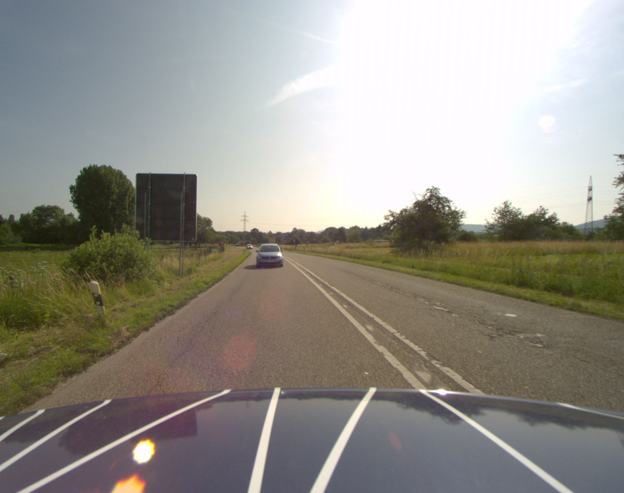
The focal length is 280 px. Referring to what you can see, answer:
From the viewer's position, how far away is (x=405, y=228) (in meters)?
32.1

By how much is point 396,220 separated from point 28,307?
3266 centimetres

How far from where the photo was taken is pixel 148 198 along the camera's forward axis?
43.8 feet

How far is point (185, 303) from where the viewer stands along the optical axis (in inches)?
298

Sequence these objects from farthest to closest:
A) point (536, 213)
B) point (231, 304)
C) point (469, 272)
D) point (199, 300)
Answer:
point (536, 213) > point (469, 272) > point (199, 300) > point (231, 304)

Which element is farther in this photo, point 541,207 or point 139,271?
point 541,207

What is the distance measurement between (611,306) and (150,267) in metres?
13.2

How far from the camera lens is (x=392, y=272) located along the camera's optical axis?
1476 centimetres

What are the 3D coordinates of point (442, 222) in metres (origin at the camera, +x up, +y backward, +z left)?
(2.33, -29.61, -12.54)

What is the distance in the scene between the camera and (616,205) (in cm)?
4167

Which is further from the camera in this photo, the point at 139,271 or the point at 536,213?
the point at 536,213

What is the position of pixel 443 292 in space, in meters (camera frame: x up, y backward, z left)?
(-1.41, -9.38, -3.99)

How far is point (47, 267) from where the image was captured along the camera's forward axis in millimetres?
33048

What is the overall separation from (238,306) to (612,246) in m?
31.9

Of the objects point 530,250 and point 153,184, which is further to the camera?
point 530,250

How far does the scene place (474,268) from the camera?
13.9 meters

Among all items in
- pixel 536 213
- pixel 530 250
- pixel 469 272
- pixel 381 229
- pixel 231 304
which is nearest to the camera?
pixel 231 304

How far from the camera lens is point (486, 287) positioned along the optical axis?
10.2m

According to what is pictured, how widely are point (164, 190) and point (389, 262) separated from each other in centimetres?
1547

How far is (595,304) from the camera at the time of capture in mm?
8082

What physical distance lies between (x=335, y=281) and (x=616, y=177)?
4860 cm

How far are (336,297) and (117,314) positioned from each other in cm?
607

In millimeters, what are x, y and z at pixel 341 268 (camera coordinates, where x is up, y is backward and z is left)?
(-1337, -17418, -1609)
